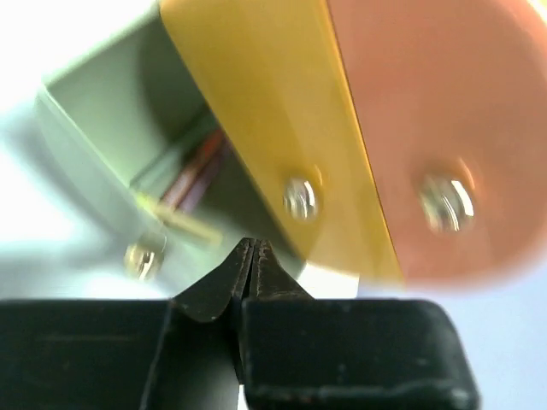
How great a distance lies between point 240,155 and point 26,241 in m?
0.143

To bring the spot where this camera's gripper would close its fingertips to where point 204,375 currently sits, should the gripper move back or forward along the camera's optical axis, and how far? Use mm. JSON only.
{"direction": "back", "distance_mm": 94}

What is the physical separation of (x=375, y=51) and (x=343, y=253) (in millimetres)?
152

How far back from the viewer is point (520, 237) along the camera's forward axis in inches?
6.23

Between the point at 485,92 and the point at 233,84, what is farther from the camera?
the point at 233,84

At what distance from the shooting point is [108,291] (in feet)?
0.816

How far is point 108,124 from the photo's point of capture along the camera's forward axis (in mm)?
207

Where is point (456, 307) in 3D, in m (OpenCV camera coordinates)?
(0.317, 0.167, 0.555)

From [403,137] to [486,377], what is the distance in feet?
1.819

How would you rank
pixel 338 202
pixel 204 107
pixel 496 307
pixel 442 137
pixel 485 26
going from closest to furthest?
1. pixel 485 26
2. pixel 442 137
3. pixel 338 202
4. pixel 204 107
5. pixel 496 307

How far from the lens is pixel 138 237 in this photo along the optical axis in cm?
21.3

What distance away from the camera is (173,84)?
9.07 inches

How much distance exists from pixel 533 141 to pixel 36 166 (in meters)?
0.257

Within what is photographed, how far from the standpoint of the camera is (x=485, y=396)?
0.516m

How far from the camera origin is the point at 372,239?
0.704 ft

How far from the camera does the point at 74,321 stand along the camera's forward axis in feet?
0.109

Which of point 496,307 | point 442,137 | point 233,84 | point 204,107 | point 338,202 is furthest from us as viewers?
point 496,307

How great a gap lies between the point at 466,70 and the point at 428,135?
0.099 feet

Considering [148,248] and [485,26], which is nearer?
[485,26]

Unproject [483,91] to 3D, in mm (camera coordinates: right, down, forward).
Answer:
(77, -41, 118)

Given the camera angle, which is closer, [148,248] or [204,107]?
[148,248]

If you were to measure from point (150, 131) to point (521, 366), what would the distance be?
60.4 cm

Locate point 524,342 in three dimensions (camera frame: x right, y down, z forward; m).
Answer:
(0.384, 0.201, 0.496)

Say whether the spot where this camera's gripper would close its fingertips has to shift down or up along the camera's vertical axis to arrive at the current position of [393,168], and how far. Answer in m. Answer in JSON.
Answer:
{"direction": "up", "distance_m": 0.036}

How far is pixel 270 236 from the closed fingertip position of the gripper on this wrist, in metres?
0.155

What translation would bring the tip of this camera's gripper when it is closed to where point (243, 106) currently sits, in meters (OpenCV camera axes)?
(-0.007, -0.070, 0.025)

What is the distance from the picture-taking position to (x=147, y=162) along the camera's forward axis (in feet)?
0.787
